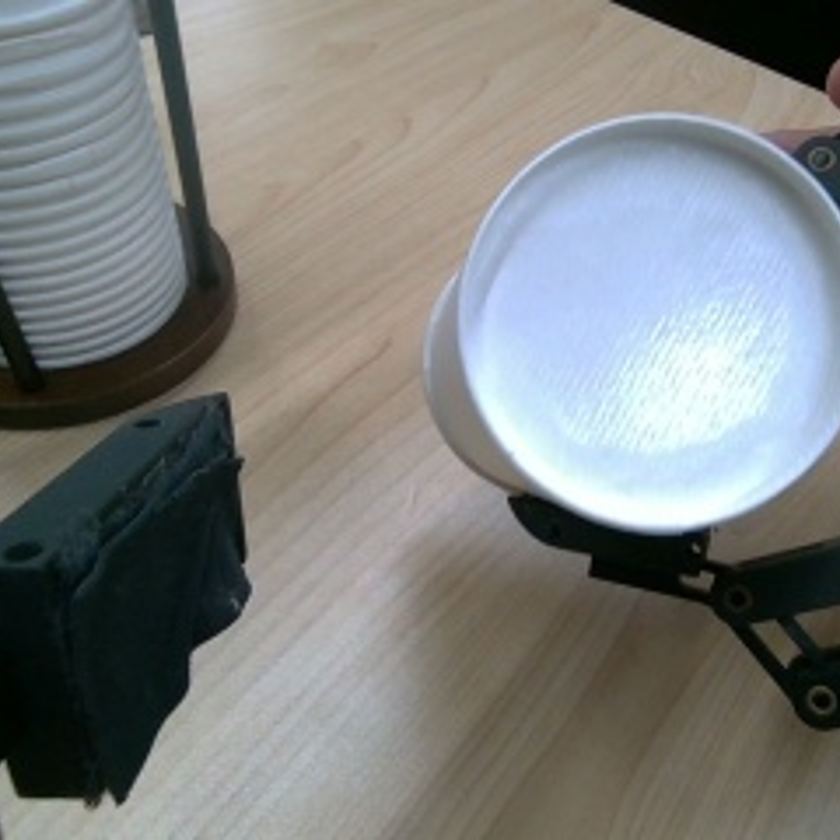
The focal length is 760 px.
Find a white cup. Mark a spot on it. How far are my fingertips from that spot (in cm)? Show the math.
Where the fingertips would meet: at (558, 470), depth ≈ 11.4 cm
White cup: at (649, 323), depth ≈ 10.1 cm
Forward = object depth - fingertip depth = 10.1 - 11.4 = -1.3 cm
Right of the fingertips ≈ 1.1 cm
Down from the fingertips ≈ -2.0 cm
Straight-line distance = √(forward² + right² + down²) = √((-1.3)² + 1.1² + (-2.0)²) = 2.6 cm
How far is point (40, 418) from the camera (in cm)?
21.9
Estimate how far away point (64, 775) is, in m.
0.068
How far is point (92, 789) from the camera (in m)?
0.068
